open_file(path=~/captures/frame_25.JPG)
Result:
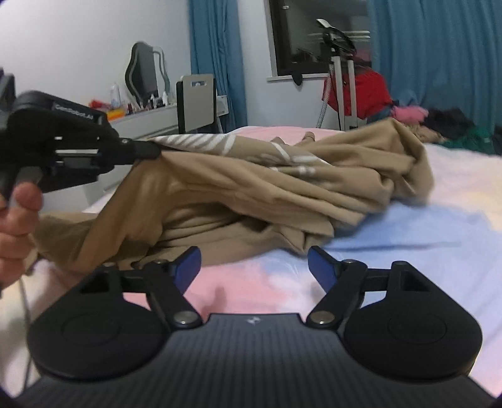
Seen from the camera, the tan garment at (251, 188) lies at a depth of 192 millimetres.
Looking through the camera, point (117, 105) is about 1151 millimetres away.
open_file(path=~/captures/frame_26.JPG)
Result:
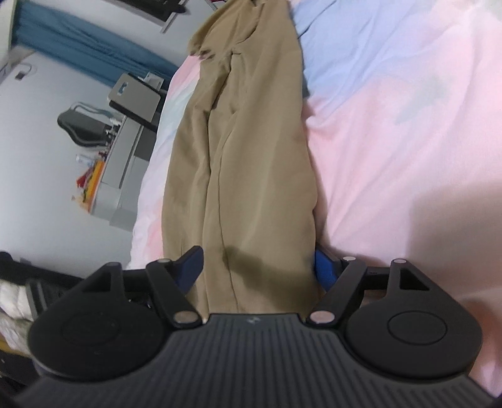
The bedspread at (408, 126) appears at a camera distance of 121 millimetres.
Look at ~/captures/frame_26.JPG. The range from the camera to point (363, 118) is 150 millimetres.
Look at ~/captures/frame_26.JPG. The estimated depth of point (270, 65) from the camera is 216 millimetres.
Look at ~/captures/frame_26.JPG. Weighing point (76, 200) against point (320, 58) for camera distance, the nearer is point (320, 58).
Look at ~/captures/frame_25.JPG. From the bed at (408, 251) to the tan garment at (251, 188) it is 167 millimetres.
